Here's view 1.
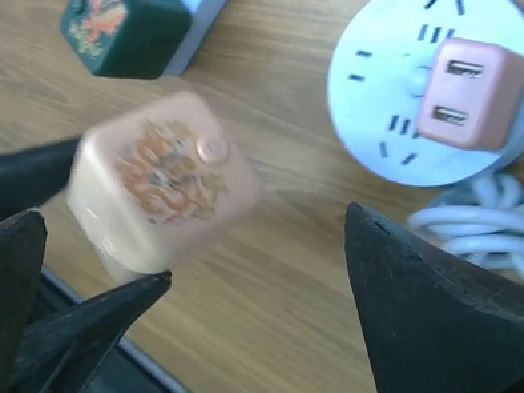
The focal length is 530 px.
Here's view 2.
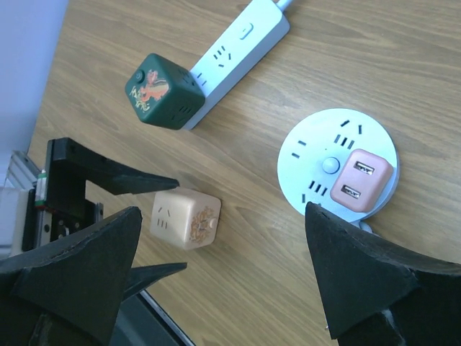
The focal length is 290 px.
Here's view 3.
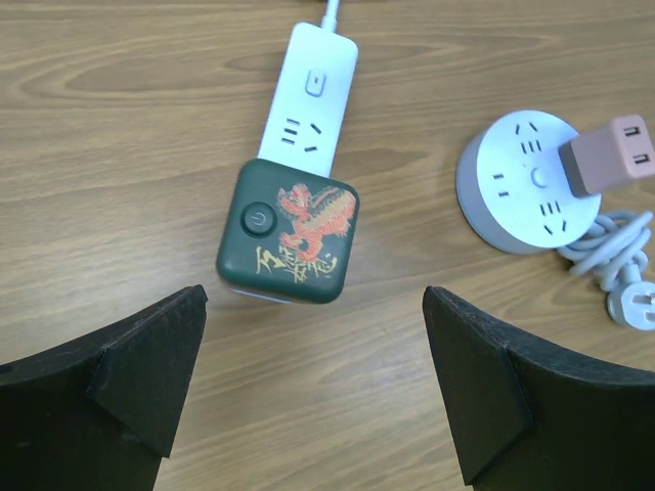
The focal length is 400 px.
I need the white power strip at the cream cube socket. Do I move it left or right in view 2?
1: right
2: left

2

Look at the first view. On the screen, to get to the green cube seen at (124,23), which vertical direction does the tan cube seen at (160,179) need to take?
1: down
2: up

2

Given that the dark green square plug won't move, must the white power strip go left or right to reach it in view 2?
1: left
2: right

1

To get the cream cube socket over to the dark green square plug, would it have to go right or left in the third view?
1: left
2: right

1

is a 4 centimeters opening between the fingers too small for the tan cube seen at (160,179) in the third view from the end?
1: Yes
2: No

1

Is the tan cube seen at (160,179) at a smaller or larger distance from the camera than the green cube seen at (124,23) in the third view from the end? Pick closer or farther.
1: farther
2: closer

2

